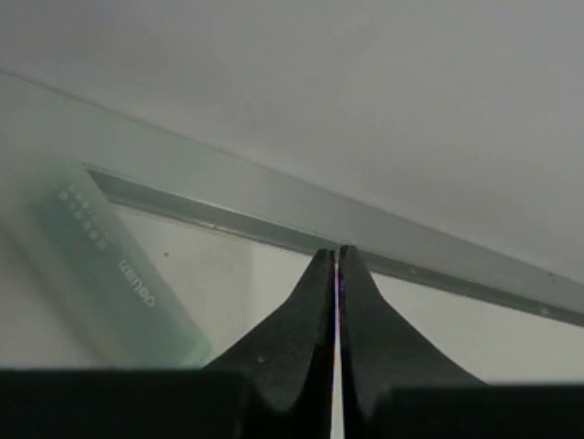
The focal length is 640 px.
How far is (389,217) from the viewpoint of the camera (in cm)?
29.2

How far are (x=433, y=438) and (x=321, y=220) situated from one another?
22.6 cm

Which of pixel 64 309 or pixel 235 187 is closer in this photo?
pixel 64 309

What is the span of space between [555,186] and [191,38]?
0.561 feet

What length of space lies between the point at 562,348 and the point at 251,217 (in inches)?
8.28

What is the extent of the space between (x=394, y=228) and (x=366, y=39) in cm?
13.8

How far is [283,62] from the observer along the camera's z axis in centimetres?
17.8

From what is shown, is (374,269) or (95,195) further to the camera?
(374,269)

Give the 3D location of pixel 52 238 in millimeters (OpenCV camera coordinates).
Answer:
(-56, 4, 156)

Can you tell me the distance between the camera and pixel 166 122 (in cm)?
21.1

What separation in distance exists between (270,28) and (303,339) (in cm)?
9.7

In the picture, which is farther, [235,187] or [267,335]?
[235,187]

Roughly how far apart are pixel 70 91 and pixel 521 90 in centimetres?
13.6

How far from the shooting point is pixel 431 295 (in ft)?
0.89

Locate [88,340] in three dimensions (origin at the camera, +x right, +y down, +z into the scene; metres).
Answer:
(-0.050, 0.030, 0.164)

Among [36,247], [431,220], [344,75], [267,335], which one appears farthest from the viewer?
[431,220]

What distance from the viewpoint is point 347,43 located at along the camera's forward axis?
0.17 meters

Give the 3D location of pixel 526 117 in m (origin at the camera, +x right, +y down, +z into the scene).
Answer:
(0.078, -0.034, 0.205)

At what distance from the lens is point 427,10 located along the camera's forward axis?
0.15m

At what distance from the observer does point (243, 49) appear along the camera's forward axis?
172 millimetres

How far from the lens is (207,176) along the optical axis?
223 millimetres

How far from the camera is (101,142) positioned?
198 millimetres

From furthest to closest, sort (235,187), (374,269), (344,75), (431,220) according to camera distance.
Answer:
1. (431,220)
2. (374,269)
3. (235,187)
4. (344,75)
